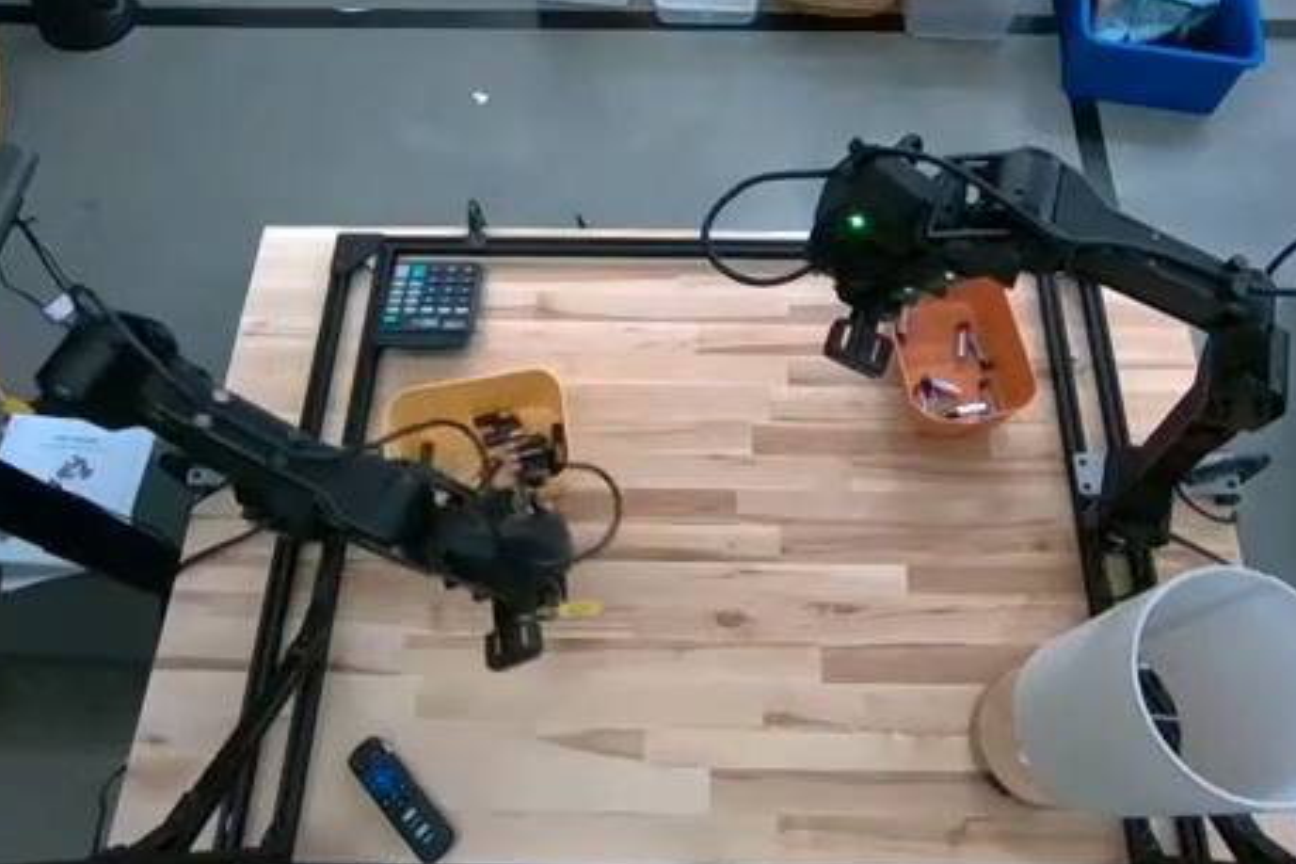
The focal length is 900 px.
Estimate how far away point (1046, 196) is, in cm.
58.7
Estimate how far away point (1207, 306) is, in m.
0.620
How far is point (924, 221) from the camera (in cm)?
62.9
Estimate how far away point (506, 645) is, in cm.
82.1
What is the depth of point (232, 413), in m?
0.686
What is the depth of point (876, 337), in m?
0.744
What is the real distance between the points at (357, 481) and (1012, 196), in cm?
53.4
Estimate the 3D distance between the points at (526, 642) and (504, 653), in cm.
2.4
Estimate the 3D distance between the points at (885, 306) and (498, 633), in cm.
45.9
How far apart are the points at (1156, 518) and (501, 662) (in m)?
0.657
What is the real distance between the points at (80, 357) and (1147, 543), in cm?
99.7
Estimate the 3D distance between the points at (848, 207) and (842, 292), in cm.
14.9
